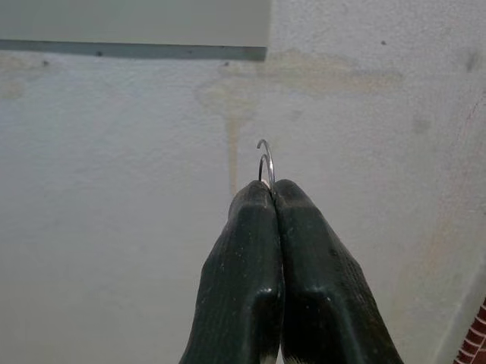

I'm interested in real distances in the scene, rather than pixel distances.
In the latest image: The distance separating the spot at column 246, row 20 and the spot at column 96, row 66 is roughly 142 mm.
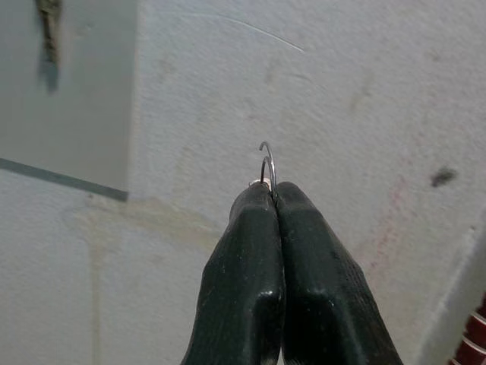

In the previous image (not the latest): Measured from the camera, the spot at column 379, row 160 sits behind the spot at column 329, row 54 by 43 mm.
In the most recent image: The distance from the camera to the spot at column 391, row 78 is 195 mm.
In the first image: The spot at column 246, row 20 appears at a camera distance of 252 mm.
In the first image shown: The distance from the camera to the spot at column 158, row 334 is 442 mm.
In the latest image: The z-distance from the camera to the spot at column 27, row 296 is 332 mm.
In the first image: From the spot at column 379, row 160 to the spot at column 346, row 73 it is 95 mm.
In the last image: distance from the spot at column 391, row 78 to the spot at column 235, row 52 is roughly 104 mm
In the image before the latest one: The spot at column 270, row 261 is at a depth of 62 mm.
